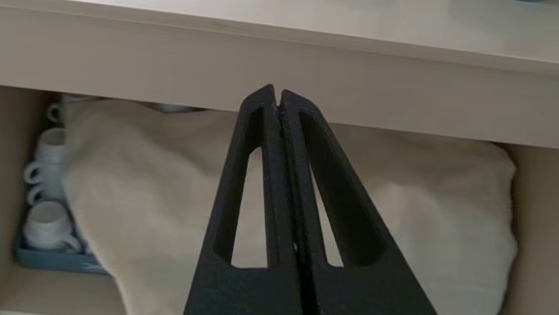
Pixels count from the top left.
<question>What is the Euclidean distance between the surface at (118, 42) and the surface at (158, 275)? (Unit: metres) Return JSON.</question>
<answer>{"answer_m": 0.416}</answer>
<question>What is the Euclidean distance between the surface at (60, 210) and the surface at (63, 4)? (Unit: metres) Return JSON.</question>
<answer>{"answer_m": 0.429}</answer>
<question>What is the Euclidean distance between the surface at (72, 148) and the surface at (431, 51)? (Unit: metres) Return JSON.</question>
<answer>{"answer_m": 0.548}</answer>
<question>I want to know how far the surface at (162, 236) is from the camera. (Unit: metres) Return JSON.</question>
<answer>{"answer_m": 0.794}</answer>
